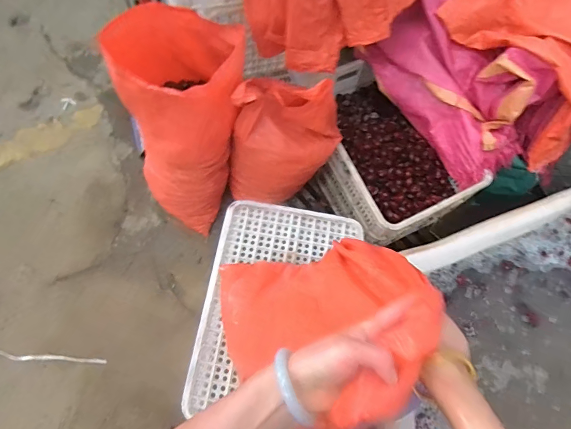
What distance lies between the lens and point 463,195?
1.19 metres

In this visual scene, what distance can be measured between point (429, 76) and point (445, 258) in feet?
2.47

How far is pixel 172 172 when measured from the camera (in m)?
1.11

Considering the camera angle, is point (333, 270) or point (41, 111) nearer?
point (333, 270)

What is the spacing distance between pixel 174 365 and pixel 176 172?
2.297ft

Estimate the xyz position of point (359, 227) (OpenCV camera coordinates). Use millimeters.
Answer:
(226, 39, 1097)

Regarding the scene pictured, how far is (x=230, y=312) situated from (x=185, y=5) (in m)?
0.84

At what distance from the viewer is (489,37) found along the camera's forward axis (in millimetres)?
1077

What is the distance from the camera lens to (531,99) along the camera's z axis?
3.506 feet

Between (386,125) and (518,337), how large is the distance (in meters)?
0.88

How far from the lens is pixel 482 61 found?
1.12m

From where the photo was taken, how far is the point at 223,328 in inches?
37.59

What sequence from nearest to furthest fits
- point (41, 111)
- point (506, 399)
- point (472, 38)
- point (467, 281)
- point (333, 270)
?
point (333, 270) < point (506, 399) < point (467, 281) < point (472, 38) < point (41, 111)

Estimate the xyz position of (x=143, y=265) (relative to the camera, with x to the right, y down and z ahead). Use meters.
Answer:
(-0.559, 0.198, 1.369)

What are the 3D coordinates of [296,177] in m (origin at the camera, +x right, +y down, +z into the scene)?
(0.038, -0.125, 1.194)

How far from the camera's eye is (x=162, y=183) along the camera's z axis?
1.21 meters

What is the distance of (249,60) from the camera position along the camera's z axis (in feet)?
5.48

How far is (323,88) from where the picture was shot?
0.90 meters

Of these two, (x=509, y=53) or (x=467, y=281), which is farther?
(x=509, y=53)

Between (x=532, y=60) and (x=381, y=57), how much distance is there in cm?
45.3

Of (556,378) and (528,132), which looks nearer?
(556,378)

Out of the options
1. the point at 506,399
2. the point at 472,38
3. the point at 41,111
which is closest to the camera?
the point at 506,399

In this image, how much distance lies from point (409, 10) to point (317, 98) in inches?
19.40
